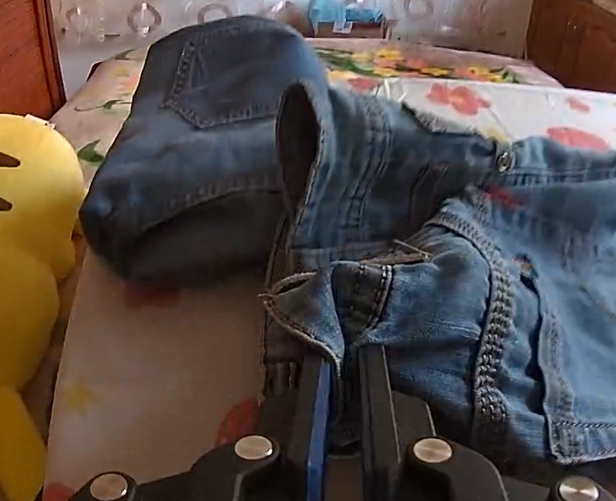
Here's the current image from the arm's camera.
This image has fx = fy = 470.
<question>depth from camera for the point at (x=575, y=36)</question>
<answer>1636mm.</answer>
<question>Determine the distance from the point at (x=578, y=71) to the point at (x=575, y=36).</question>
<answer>161mm.</answer>
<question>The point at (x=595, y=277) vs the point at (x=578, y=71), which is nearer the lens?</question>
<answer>The point at (x=595, y=277).</answer>
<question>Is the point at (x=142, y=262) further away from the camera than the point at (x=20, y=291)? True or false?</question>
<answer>False.</answer>
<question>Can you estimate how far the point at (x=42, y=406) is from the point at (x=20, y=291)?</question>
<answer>115mm.</answer>
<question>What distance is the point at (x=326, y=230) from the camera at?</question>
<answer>196mm.</answer>
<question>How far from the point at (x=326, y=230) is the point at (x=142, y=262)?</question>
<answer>93mm.</answer>
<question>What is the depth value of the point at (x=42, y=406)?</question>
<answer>394mm.</answer>
